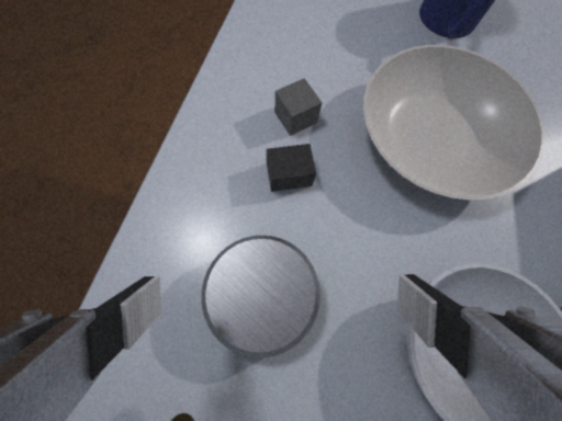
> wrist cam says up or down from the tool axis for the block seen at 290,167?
up
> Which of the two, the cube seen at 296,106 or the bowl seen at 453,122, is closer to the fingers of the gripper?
the cube
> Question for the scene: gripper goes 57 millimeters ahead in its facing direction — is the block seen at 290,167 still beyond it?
yes
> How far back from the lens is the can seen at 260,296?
210 millimeters
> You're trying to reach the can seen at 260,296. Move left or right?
left
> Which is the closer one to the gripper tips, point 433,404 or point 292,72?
point 433,404
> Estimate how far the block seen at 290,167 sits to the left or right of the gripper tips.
8 millimeters right
